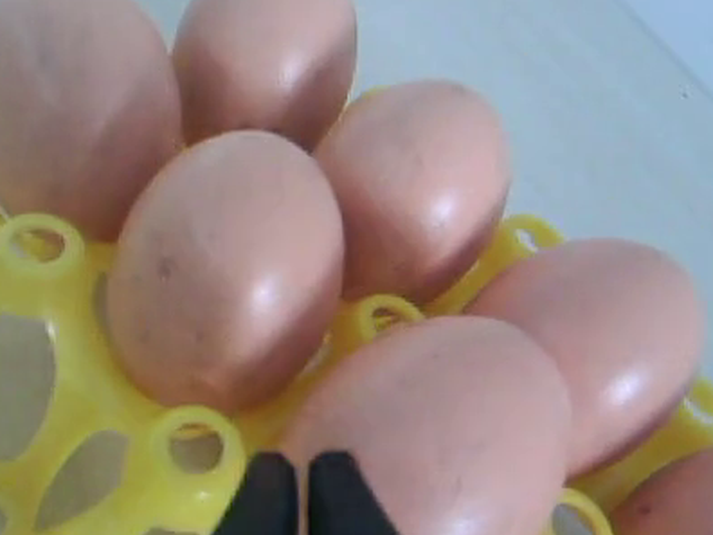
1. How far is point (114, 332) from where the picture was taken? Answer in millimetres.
151 mm
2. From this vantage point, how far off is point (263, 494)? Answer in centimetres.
10.2 cm
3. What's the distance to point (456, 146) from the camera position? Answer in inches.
6.7 in
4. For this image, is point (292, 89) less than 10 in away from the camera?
yes
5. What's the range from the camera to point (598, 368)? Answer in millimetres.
156 mm
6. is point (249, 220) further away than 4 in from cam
yes
